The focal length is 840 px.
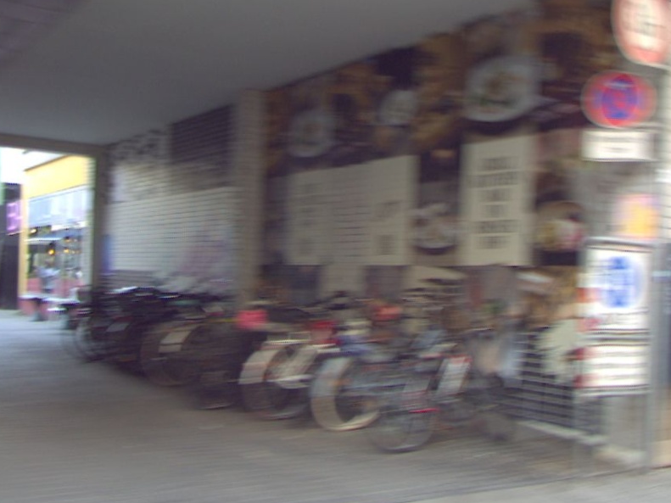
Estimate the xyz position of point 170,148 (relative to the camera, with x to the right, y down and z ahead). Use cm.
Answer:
(-292, -174, 1475)

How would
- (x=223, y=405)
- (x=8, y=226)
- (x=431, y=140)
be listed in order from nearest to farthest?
(x=223, y=405) → (x=431, y=140) → (x=8, y=226)

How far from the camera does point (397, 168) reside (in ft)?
31.8

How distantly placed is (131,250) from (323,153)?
21.2 ft

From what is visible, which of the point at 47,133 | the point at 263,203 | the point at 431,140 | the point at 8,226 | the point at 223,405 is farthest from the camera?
the point at 8,226

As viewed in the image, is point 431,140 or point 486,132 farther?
point 431,140

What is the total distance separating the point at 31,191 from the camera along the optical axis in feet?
75.9

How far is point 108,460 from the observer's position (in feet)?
18.2

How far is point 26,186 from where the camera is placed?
2355 cm

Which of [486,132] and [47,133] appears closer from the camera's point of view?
[486,132]

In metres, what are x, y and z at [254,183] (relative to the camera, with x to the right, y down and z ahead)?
(-1.21, -0.94, 12.24)

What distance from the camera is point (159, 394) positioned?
8747 mm

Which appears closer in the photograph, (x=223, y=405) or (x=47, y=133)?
(x=223, y=405)

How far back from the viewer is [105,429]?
667cm

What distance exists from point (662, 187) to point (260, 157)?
658cm

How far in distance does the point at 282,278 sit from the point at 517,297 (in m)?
4.19

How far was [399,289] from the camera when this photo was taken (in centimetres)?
954

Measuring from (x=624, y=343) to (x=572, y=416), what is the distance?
130cm

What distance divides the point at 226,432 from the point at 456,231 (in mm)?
3366

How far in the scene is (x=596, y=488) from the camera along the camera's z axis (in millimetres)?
5952

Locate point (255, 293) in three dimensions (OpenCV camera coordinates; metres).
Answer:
(-1.04, 0.51, 10.71)

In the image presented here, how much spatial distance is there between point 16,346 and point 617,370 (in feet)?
32.8

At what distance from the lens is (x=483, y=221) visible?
8543 millimetres
